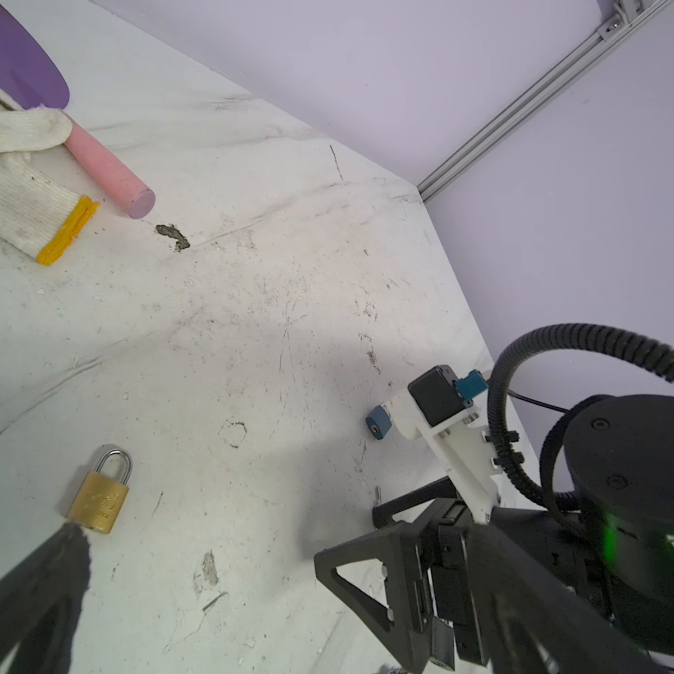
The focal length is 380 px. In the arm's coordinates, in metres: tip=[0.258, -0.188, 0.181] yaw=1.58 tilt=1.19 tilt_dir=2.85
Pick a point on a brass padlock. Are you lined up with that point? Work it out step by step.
Brass padlock: at (100, 496)
Going straight down, the gripper lands at: (93, 590)
Gap right in the picture ≈ -0.011 m
Gap up in the picture ≈ 0.041 m
Picture right, in the arm's axes = (cos(yaw), sin(yaw)) = (cos(1.58), sin(1.58)) = (-0.009, 1.000)
Picture up, in the arm's axes = (-sin(yaw), cos(yaw)) = (-1.000, -0.009)
Move = gap right * picture right + gap up * picture up = -0.011 * (-0.009, 1.000) + 0.041 * (-1.000, -0.009) = (-0.041, -0.011) m
Target = tip + move = (0.258, -0.188) + (-0.041, -0.011) = (0.217, -0.199) m
Distance to move = sqrt((-0.041)^2 + (-0.011)^2) = 0.042 m
Lined up (within 0.02 m)? 0.042 >= 0.02, so no
